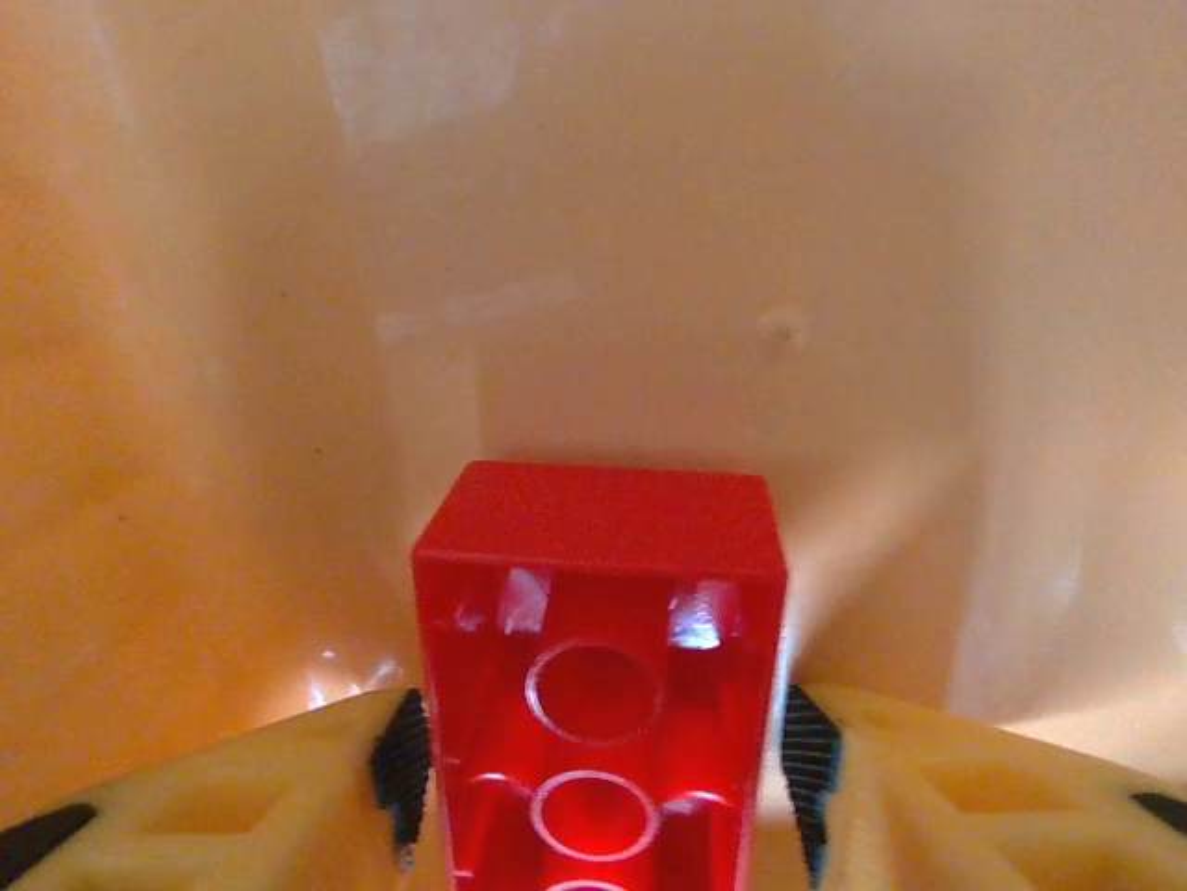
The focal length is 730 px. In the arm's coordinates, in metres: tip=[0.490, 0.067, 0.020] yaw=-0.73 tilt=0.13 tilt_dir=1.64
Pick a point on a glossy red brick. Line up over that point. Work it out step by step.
Glossy red brick: at (594, 650)
Going straight down, the gripper lands at: (608, 721)
Offset right in the image ≈ 0.001 m
Offset up in the image ≈ 0.022 m
Image right, in the arm's axes = (cos(yaw), sin(yaw)) = (cos(-0.73), sin(-0.73)) = (0.745, -0.667)
Image up, in the arm's axes = (-sin(yaw), cos(yaw)) = (0.667, 0.745)
Move = offset right · image right + offset up · image up = 0.001 · (0.745, -0.667) + 0.022 · (0.667, 0.745) = (0.015, 0.016) m
Target = tip + move = (0.490, 0.067) + (0.015, 0.016) = (0.505, 0.083) m
Distance to move = √(0.015² + 0.016²) = 0.022 m
Already lined up (within 0.02 m)? 0.022 ≥ 0.02, so no
